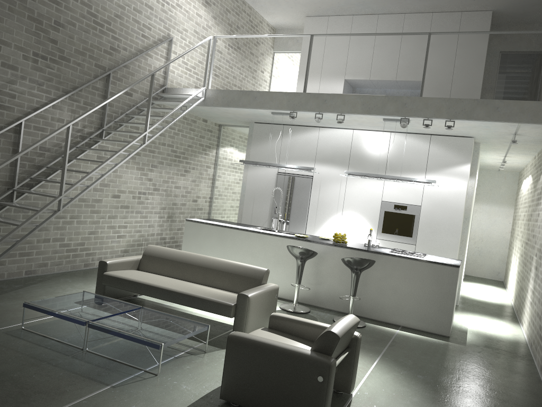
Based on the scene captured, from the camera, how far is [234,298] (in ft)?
17.2

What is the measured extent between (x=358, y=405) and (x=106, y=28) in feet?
21.3

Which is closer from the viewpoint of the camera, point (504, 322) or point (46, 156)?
point (46, 156)

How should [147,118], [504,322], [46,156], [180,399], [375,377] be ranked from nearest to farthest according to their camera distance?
[180,399] < [375,377] < [46,156] < [147,118] < [504,322]

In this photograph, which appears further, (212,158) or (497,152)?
(212,158)

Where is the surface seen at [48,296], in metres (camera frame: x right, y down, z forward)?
(-2.74, 1.15, 5.80)

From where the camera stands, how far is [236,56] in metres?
11.0

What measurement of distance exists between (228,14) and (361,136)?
4.33 meters

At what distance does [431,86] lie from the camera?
10.3 metres

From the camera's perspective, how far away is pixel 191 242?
798 cm

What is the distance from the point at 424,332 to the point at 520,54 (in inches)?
287

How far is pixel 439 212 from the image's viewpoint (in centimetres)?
818

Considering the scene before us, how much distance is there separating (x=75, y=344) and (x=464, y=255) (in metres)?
6.84

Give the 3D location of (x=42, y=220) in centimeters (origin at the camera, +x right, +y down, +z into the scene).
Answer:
(-327, 25, 671)

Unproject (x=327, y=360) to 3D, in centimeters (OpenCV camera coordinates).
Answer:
(40, 109, 327)

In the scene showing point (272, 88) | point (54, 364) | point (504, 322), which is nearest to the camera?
point (54, 364)

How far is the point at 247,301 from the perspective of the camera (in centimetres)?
493

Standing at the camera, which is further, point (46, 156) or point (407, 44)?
point (407, 44)

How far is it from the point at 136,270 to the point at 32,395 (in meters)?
2.93

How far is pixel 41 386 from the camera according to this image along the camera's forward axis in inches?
136

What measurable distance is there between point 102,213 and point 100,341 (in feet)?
11.9

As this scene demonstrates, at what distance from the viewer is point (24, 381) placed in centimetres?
351

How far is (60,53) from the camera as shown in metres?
6.62
